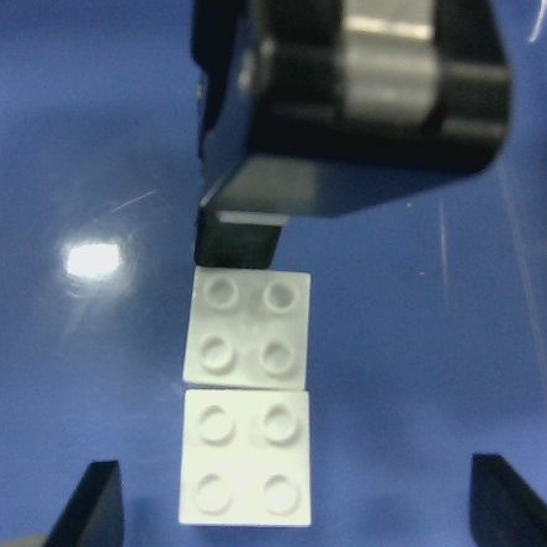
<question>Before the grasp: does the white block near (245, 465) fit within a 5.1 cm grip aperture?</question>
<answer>Yes.</answer>
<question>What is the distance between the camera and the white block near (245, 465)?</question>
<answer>14.3 cm.</answer>
